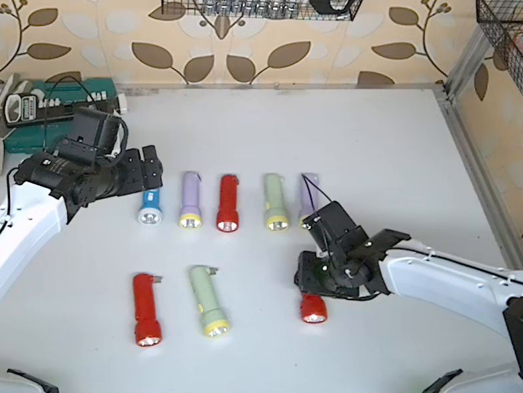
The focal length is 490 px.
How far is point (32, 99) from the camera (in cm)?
111.0
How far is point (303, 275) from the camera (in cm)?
81.0
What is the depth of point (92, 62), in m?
1.215
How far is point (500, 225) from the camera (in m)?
1.027
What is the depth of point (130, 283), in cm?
89.8
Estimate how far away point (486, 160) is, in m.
1.151
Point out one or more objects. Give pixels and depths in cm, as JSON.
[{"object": "red flashlight", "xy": [148, 330], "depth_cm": 83.4}, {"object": "purple flashlight back row", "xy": [189, 218], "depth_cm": 96.4}, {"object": "red flashlight back row", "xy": [227, 220], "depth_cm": 96.4}, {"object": "green tool case", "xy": [24, 139], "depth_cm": 106.8}, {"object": "socket set on case", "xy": [16, 109], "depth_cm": 109.9}]
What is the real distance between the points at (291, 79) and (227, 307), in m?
0.614
